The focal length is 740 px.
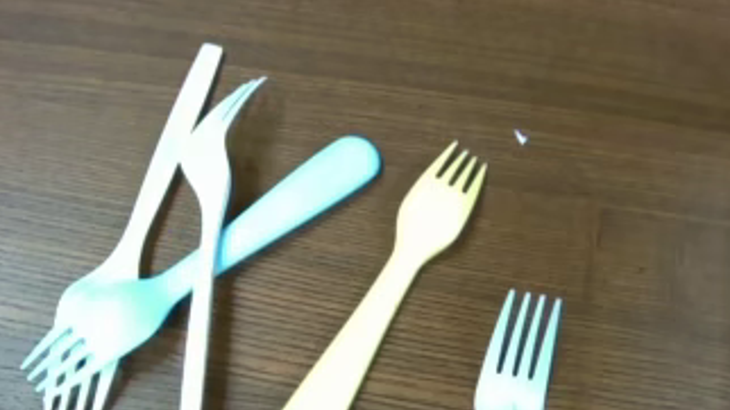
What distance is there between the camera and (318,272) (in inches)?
11.47

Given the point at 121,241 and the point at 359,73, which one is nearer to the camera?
the point at 121,241

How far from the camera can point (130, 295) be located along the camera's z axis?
26.5 centimetres

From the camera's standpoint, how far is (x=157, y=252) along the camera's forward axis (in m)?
0.291

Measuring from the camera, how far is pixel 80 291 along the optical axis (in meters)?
0.266

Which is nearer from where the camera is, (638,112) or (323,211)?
(323,211)

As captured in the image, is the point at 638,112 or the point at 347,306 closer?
the point at 347,306

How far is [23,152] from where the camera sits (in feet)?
1.003

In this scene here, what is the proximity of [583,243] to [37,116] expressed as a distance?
23.3 cm

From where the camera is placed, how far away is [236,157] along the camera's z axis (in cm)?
31.1

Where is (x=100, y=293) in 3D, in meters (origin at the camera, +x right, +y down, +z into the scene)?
(-0.094, 0.032, 0.264)

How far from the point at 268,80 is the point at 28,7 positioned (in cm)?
11.1

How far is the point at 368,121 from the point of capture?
1.056ft

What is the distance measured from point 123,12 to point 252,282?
5.51 inches

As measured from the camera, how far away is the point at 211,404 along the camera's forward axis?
0.878ft

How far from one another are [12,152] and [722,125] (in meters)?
0.306

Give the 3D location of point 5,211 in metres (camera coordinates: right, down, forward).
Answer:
(-0.141, 0.003, 0.294)

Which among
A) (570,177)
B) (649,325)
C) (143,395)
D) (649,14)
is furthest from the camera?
(649,14)

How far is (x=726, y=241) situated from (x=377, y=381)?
16.2 cm

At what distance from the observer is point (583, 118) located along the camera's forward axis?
32.9 centimetres

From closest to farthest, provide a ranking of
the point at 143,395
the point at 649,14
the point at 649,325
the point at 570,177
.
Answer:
the point at 143,395 → the point at 649,325 → the point at 570,177 → the point at 649,14

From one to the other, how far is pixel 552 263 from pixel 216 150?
14.3 centimetres

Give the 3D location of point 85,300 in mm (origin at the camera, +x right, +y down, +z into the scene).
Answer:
(-100, 34, 263)
